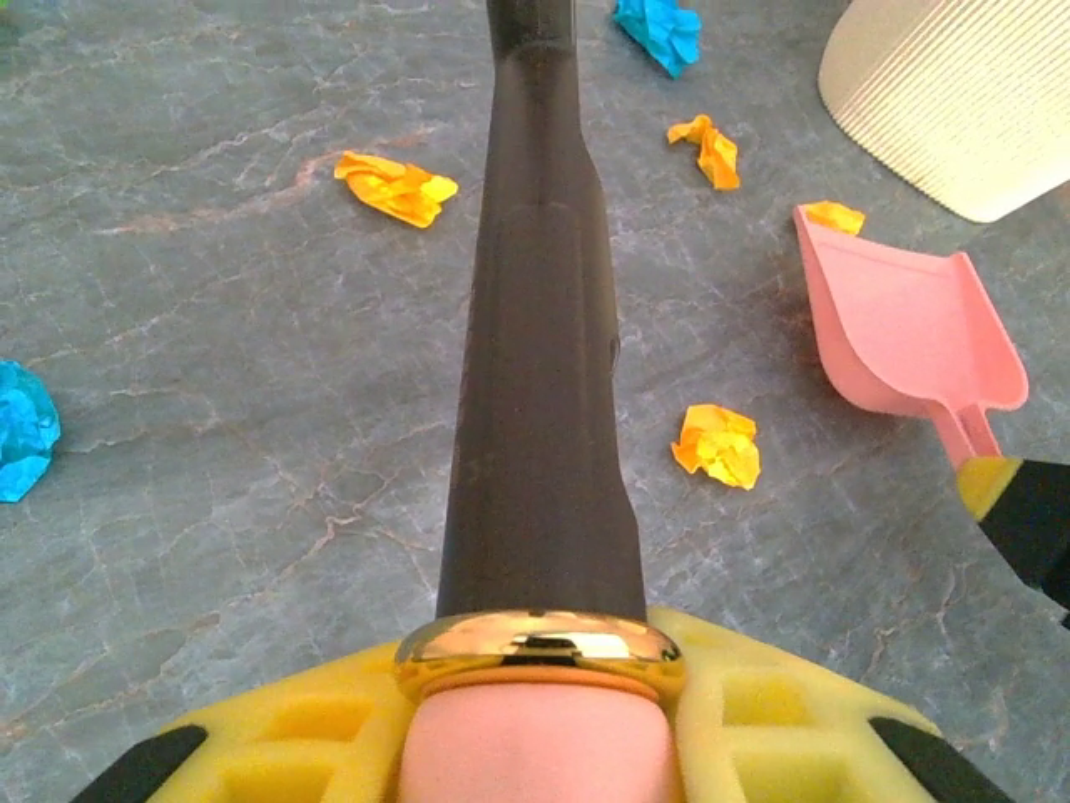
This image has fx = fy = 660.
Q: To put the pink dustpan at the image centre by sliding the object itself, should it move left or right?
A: Left
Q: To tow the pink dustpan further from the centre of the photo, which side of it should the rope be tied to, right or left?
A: Right
